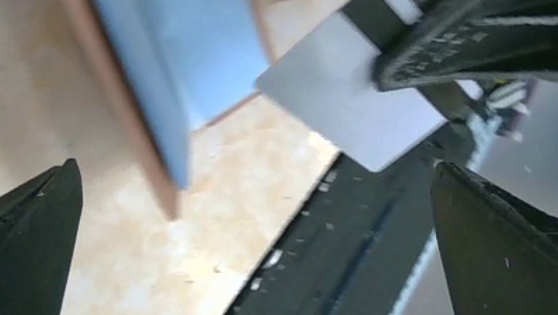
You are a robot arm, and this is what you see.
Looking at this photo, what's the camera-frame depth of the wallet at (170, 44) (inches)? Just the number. 11.4
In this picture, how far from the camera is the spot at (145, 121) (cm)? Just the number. 22.9
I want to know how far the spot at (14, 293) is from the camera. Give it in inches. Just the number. 4.3
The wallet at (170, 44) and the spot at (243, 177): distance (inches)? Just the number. 3.6
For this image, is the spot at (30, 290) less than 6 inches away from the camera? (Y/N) Y
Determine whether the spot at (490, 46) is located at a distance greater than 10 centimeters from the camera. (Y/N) Y
